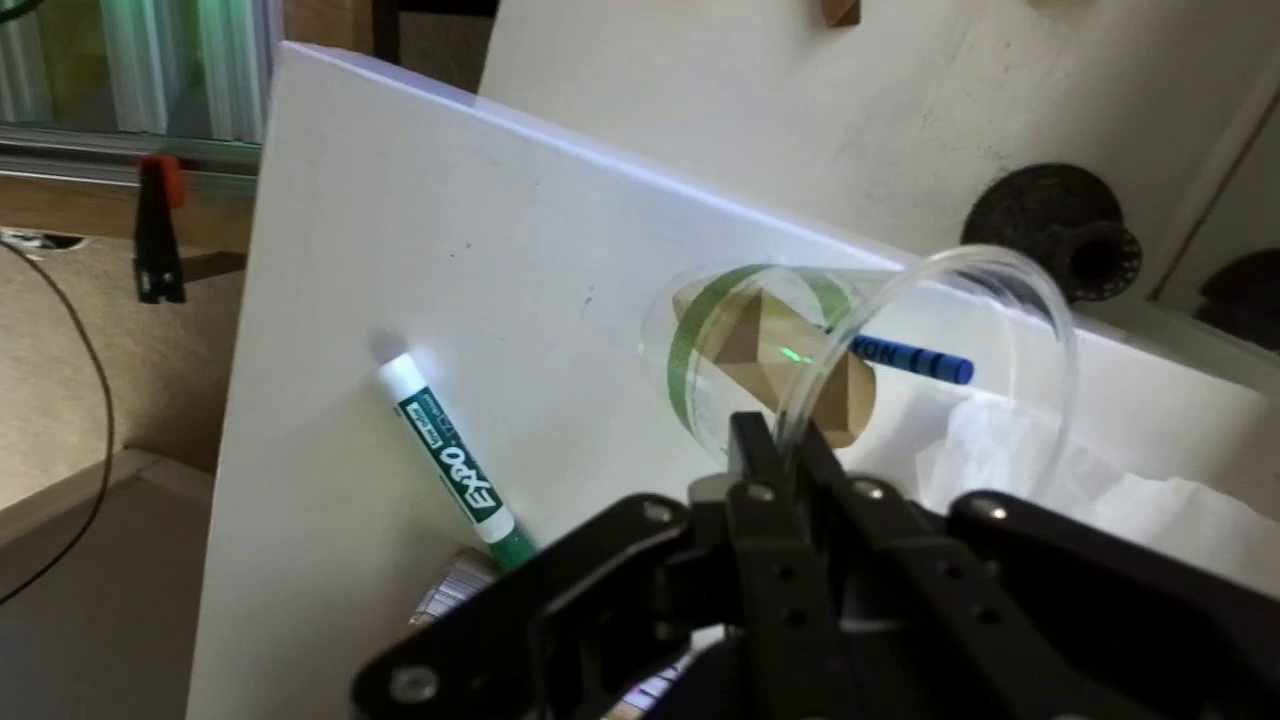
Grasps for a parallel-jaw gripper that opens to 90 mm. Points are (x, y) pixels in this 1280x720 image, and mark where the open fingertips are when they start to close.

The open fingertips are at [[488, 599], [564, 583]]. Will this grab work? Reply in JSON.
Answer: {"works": false, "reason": "misses"}

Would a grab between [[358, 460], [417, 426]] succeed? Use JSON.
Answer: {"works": false, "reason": "finger_hits_object"}

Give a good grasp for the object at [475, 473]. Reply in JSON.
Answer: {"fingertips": [[427, 468], [492, 438]]}

